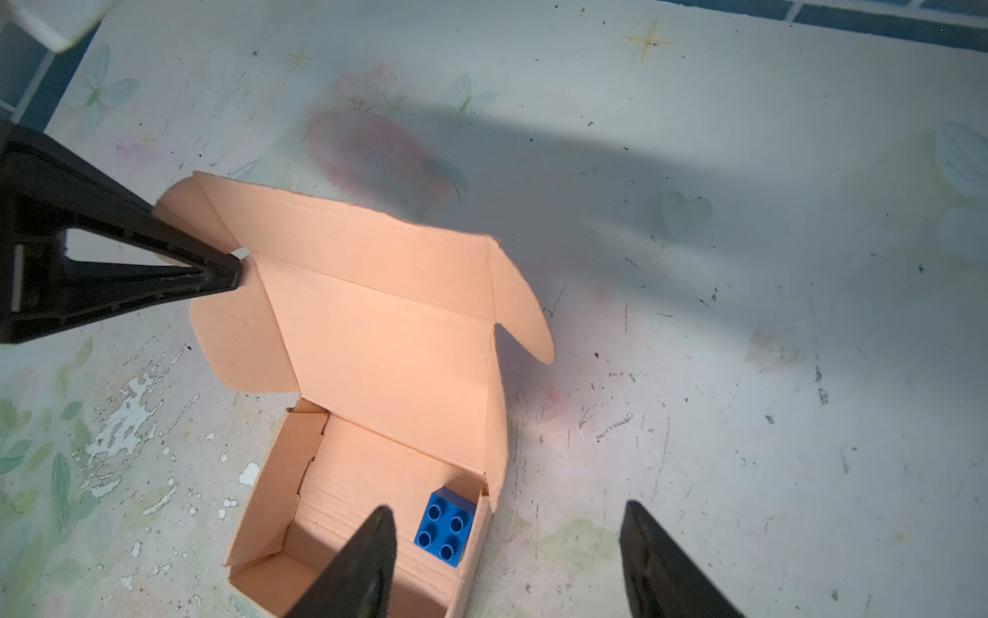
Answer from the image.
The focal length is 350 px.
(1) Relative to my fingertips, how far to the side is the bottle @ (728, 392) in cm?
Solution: No bottle visible
